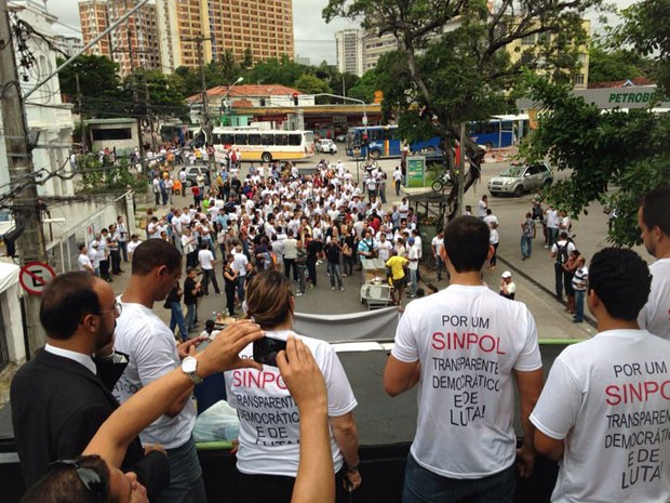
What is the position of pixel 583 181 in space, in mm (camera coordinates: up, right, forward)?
(894, 3157, 7289)

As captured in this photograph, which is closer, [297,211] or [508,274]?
[508,274]

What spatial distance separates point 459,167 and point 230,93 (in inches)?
2391

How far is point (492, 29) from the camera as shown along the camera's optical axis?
18.3 meters

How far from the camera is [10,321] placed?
1173 cm

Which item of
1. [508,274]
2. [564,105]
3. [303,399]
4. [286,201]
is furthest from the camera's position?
[286,201]

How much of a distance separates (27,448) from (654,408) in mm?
2434

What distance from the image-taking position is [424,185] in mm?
29875

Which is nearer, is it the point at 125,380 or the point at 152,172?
the point at 125,380

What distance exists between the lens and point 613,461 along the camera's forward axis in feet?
7.70

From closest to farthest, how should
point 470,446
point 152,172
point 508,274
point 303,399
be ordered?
point 303,399, point 470,446, point 508,274, point 152,172

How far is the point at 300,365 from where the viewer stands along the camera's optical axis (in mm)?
1717

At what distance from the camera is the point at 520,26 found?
1812 cm

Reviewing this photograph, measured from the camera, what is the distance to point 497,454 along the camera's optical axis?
2.68 meters

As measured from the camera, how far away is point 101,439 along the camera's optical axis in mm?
1911

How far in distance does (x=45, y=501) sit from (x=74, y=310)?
111cm

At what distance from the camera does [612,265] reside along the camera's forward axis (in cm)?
241

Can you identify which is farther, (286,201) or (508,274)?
(286,201)

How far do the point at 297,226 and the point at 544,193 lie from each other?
1075 cm

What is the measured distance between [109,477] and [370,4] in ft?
60.2

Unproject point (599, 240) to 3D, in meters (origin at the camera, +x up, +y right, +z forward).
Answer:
(0.38, 9.36, 20.30)

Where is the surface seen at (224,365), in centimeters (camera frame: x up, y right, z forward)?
(-38, -37, 190)

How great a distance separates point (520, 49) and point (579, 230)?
7441 millimetres
